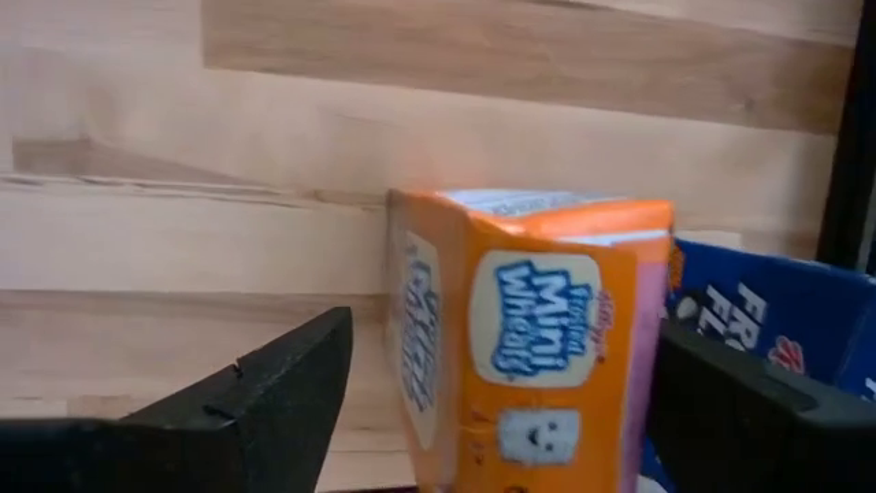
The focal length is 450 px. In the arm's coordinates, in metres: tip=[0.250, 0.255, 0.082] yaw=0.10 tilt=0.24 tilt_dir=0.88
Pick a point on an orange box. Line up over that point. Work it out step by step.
Orange box: at (527, 267)
Going straight down, the gripper lands at: (489, 324)
Gap right in the picture ≈ -0.004 m
Gap up in the picture ≈ 0.023 m
Picture right, in the arm's axes = (cos(yaw), sin(yaw)) = (cos(0.10), sin(0.10)) = (0.995, 0.100)
Picture up, in the arm's axes = (-sin(yaw), cos(yaw)) = (-0.100, 0.995)
Move = gap right * picture right + gap up * picture up = -0.004 * (0.995, 0.100) + 0.023 * (-0.100, 0.995) = (-0.006, 0.022) m
Target = tip + move = (0.250, 0.255) + (-0.006, 0.022) = (0.244, 0.277) m
Distance to move = sqrt((-0.006)^2 + 0.022^2) = 0.023 m
Already lined up (within 0.02 m)? 0.023 >= 0.02, so no
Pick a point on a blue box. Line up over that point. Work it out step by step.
Blue box: at (786, 308)
Going straight down, the gripper lands at: (489, 324)
Gap right in the picture ≈ 0.073 m
Gap up in the picture ≈ 0.005 m
Picture right, in the arm's axes = (cos(yaw), sin(yaw)) = (cos(0.10), sin(0.10)) = (0.995, 0.100)
Picture up, in the arm's axes = (-sin(yaw), cos(yaw)) = (-0.100, 0.995)
Move = gap right * picture right + gap up * picture up = 0.073 * (0.995, 0.100) + 0.005 * (-0.100, 0.995) = (0.072, 0.012) m
Target = tip + move = (0.250, 0.255) + (0.072, 0.012) = (0.322, 0.267) m
Distance to move = sqrt(0.072^2 + 0.012^2) = 0.073 m
Already lined up (within 0.02 m)? 0.073 >= 0.02, so no
